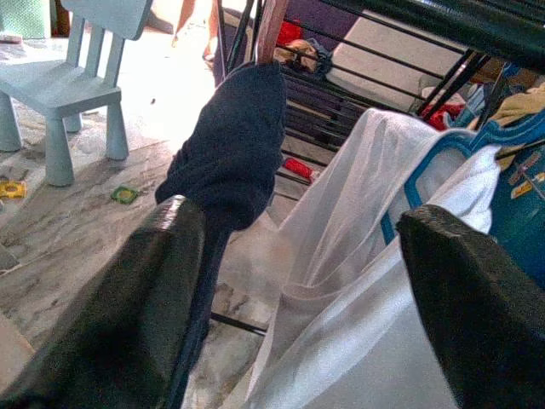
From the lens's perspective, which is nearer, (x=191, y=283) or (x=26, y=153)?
(x=191, y=283)

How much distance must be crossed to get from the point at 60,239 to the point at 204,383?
22.22 inches

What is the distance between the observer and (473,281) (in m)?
0.067

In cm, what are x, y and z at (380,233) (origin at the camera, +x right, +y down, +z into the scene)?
(9.7, 2.9, 31.0)

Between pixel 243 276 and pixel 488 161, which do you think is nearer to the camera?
pixel 488 161

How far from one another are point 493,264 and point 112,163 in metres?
1.367

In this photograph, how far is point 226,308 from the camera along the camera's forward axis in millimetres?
948

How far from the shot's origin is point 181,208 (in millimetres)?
89

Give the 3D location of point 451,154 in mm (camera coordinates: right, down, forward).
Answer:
(141, -36, 271)

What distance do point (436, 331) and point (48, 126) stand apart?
1.179m

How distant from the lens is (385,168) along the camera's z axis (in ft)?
1.083

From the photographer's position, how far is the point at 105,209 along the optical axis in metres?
1.090

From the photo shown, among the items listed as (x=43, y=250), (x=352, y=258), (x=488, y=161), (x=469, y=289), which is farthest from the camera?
(x=43, y=250)

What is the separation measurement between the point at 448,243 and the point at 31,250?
108.9 centimetres

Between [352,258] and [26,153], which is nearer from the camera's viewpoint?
[352,258]

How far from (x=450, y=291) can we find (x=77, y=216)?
115.0cm

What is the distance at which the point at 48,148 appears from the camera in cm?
104.5

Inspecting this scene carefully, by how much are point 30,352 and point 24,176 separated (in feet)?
1.981

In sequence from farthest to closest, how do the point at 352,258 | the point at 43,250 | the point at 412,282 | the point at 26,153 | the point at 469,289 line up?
the point at 26,153, the point at 43,250, the point at 352,258, the point at 412,282, the point at 469,289

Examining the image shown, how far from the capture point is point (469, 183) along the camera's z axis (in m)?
0.211

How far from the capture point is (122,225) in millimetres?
1060

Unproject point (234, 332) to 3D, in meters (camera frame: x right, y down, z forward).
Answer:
(-0.097, 0.340, 0.897)

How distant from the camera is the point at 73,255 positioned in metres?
0.938
